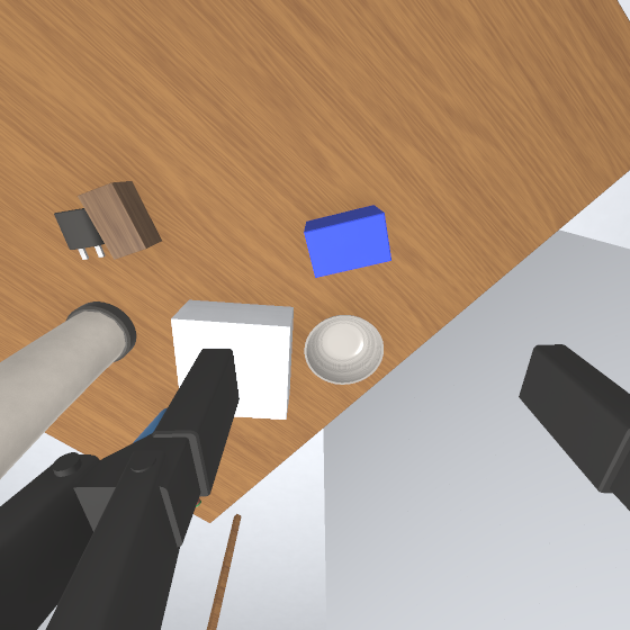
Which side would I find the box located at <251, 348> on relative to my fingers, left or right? Left
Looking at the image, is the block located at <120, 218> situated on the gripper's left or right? Left
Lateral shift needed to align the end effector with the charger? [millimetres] Left by 306 mm
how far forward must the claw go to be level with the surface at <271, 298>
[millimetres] 338 mm
